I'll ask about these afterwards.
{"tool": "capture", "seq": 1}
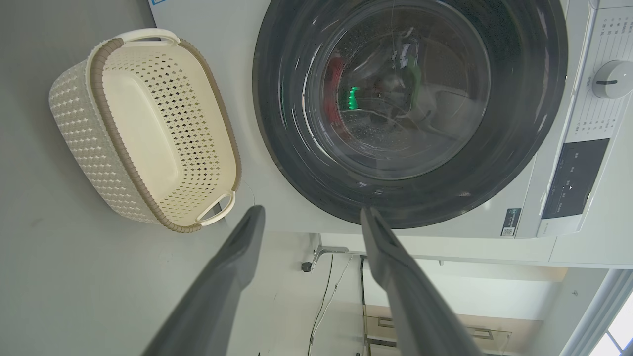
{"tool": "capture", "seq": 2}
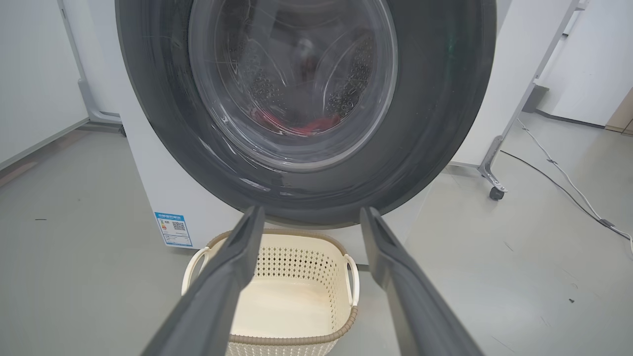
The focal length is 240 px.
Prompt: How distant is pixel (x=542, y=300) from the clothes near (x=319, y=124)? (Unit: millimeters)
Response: 738mm or so.

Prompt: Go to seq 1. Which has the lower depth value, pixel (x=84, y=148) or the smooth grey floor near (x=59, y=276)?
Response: Going with pixel (x=84, y=148).

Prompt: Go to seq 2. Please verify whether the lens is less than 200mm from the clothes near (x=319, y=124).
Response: No

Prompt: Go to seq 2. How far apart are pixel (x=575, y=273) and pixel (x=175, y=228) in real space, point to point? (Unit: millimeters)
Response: 1135mm

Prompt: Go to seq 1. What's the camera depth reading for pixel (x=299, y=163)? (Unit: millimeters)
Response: Approximately 445mm.

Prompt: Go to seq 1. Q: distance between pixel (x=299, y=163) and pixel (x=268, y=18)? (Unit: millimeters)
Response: Best guess: 231mm.

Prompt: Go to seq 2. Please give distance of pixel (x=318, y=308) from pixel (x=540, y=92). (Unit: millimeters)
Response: I get 3059mm.

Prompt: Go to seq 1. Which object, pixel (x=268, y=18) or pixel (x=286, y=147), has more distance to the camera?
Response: That's pixel (x=286, y=147).

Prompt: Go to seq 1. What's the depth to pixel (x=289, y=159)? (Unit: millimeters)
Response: Approximately 440mm.

